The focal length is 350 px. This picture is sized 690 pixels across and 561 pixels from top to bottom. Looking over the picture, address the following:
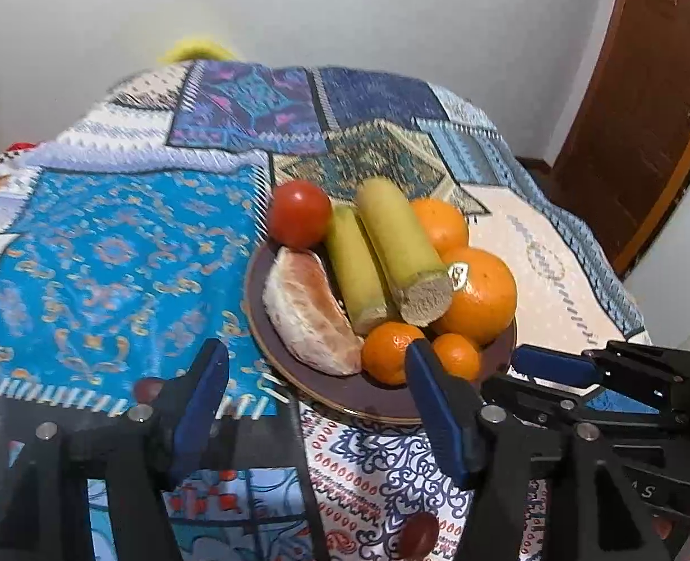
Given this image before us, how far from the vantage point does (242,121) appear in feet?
1.279

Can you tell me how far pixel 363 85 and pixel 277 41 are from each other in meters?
0.779

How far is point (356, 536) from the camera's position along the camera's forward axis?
14.2 cm

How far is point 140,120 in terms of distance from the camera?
33.1cm

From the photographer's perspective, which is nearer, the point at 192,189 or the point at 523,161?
the point at 192,189

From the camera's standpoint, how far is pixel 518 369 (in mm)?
188

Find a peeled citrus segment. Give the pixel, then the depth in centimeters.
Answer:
(312,316), 19.2 centimeters

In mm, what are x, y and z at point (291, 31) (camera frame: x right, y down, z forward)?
(-176, -891, 995)

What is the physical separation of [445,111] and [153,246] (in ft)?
1.606

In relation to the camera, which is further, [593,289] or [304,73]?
[304,73]

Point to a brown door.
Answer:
(653, 81)

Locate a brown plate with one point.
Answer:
[351, 395]

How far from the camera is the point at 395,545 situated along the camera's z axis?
0.465 feet

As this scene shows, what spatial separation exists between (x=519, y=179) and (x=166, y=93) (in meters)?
0.526

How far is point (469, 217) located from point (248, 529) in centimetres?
34.0

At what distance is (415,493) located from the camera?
163mm

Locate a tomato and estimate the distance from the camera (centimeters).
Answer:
(299,214), 22.9 centimeters

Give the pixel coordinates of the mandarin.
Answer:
(387, 352)

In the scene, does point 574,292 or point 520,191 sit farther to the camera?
point 520,191

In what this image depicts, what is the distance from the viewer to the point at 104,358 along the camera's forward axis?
171mm

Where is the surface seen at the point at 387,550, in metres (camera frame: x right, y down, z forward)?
(0.025, 0.141, 0.138)

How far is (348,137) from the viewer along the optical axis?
0.413 m
